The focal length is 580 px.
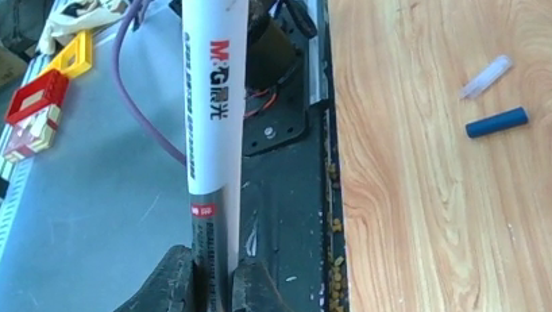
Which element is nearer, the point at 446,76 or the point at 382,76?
the point at 446,76

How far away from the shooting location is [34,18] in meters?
1.433

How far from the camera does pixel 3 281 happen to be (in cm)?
68.6

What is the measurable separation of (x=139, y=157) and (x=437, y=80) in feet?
1.149

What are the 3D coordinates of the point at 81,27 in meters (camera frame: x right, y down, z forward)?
(-0.321, -0.210, 0.948)

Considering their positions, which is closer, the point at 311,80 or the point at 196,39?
the point at 196,39

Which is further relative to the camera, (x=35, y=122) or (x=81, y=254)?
(x=35, y=122)

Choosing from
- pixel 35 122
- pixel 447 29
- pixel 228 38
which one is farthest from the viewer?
pixel 35 122

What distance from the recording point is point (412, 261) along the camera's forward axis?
16.11 inches

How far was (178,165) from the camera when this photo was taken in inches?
24.47

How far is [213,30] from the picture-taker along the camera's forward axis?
3.29 inches

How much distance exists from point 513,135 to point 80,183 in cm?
51.1

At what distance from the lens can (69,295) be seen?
1.966ft

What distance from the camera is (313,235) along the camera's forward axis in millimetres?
470

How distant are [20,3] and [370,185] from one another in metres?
1.236

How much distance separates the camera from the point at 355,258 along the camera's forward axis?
0.437 metres

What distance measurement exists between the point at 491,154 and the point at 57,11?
0.817 meters

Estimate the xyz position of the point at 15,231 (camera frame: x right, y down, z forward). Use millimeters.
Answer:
(-344, 99, 737)

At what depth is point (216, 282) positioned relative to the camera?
0.410 feet

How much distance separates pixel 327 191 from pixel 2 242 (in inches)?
19.10

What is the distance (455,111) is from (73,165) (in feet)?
1.637

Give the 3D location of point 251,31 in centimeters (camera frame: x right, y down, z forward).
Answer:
(-2.4, -11.6, 55.5)

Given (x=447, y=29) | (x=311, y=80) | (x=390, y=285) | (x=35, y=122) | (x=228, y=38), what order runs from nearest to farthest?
(x=228, y=38) → (x=390, y=285) → (x=447, y=29) → (x=311, y=80) → (x=35, y=122)
